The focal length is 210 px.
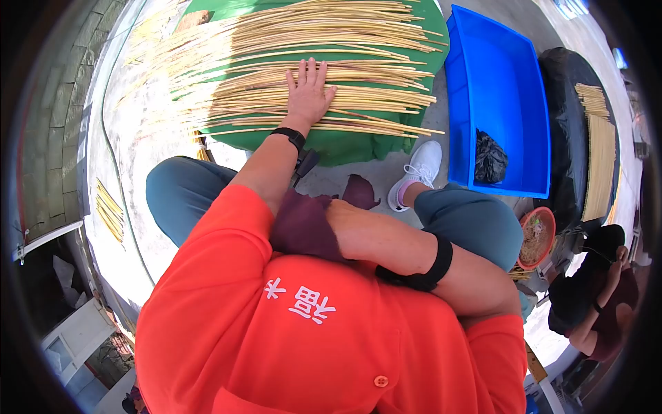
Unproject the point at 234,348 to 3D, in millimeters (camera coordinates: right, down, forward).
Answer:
(-69, 102, 112)

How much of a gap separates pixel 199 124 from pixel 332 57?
38.6cm

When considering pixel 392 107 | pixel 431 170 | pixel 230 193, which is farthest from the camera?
pixel 431 170

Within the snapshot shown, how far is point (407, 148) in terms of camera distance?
25.34 inches

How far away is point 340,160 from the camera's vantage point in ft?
2.162

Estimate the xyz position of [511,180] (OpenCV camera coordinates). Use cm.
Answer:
(68.3, -9.0, 59.2)

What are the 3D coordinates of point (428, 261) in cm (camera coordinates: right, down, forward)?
(9.9, 5.9, 19.7)

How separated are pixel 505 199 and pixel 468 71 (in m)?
0.547

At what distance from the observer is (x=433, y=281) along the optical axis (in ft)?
0.674

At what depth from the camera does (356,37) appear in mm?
395

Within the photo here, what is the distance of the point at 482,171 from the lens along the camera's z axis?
56.1 centimetres

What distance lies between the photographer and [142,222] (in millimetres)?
822

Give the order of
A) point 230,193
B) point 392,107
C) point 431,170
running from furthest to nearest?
point 431,170
point 392,107
point 230,193

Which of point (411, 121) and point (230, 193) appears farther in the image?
point (411, 121)

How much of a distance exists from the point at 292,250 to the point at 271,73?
42.1cm

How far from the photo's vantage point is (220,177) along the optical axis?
14.19 inches

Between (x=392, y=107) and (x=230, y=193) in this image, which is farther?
(x=392, y=107)

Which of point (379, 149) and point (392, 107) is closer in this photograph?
point (392, 107)

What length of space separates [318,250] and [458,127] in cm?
62.8

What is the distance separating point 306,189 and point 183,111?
1.561 feet

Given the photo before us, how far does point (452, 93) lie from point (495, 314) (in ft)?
2.220

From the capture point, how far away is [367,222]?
0.208 metres

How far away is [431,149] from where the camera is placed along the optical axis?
609mm
